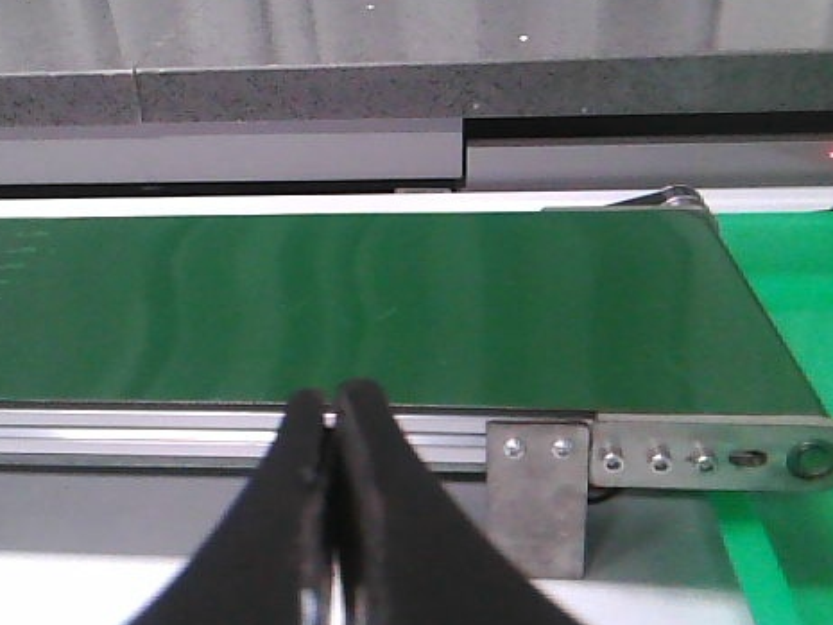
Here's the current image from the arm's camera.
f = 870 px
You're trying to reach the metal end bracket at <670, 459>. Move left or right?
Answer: Right
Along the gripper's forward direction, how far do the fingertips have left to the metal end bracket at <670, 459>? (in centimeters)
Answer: Roughly 14.3 cm
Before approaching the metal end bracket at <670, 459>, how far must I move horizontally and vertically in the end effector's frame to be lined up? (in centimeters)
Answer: 11.0 cm to the right, then 10.6 cm down
